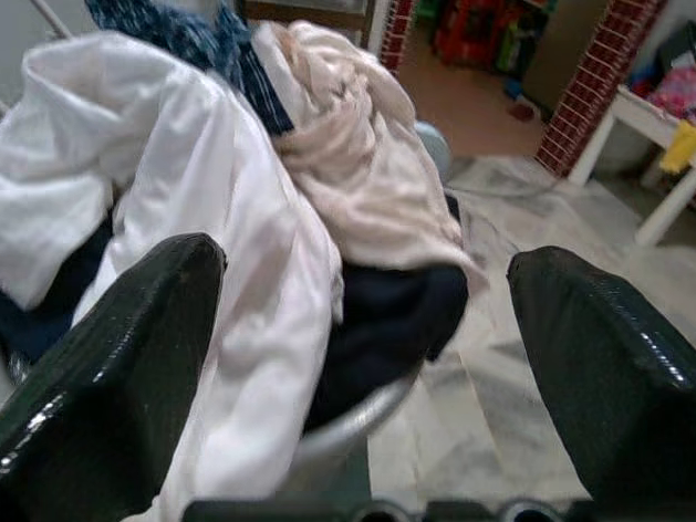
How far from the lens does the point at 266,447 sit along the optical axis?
0.242m

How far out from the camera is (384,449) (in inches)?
36.08

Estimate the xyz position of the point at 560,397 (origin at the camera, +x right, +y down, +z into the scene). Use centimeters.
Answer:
(3.9, 2.5, 8.3)

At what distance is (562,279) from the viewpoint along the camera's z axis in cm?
8.1

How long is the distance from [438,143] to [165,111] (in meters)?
0.323

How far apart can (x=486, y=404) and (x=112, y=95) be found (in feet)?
3.208

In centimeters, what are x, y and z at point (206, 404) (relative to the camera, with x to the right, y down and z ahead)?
(-7.8, 7.9, 25.0)

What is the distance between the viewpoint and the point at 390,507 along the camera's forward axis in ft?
0.188

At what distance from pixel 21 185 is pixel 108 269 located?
3.49 inches

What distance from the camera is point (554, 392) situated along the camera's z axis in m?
0.085

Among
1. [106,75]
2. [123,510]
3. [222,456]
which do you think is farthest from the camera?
[106,75]

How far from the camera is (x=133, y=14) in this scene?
1.204 ft

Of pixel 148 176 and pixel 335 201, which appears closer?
pixel 148 176

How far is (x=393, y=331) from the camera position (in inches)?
12.17

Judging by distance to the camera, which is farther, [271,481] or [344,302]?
[344,302]

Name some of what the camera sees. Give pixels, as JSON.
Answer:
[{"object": "red brick doorway", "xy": [594, 79]}]

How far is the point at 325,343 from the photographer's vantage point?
28.3 centimetres
